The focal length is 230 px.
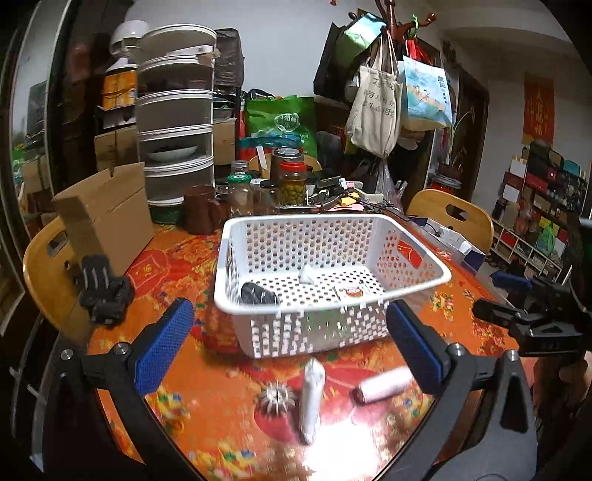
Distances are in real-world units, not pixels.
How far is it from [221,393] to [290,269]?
0.262m

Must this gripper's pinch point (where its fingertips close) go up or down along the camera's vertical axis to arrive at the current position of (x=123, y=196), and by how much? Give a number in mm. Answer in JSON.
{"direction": "up", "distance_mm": 111}

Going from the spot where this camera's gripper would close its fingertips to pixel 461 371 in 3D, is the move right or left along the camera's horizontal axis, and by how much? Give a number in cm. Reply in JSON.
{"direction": "right", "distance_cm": 5.8}

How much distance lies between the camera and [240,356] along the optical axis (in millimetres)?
280

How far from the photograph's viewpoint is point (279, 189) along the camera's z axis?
652mm

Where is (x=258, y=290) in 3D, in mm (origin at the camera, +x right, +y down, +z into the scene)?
(-48, 88, 339)

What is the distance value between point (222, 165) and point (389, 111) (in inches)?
31.61

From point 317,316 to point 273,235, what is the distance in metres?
0.205

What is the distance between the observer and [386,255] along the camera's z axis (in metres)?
0.412

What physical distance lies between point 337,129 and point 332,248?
109.5 cm

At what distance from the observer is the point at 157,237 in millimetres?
537

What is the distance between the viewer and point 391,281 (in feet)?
1.294

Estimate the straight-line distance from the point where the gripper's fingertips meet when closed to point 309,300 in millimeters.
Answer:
255

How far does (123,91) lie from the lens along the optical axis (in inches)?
28.92

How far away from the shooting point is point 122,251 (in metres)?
0.385

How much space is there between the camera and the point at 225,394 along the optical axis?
0.224 m

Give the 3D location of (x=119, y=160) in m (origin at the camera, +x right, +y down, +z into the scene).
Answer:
(-0.792, -0.335, 0.796)

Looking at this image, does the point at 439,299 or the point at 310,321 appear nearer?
the point at 310,321

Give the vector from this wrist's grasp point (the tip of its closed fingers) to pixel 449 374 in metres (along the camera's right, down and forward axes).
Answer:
(0.054, 0.013, -0.079)

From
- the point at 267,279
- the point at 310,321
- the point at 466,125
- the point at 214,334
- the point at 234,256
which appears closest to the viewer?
the point at 310,321

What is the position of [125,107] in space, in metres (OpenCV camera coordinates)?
(-0.808, -0.616, 0.772)

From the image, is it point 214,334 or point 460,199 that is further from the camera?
point 460,199

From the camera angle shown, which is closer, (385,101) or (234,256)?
(234,256)

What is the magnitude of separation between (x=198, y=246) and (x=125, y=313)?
24.7 cm

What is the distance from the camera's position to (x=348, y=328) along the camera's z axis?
0.251 meters

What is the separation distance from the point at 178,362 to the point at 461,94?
9.985ft

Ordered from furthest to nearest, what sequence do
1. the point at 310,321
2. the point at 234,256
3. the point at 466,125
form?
the point at 466,125, the point at 234,256, the point at 310,321
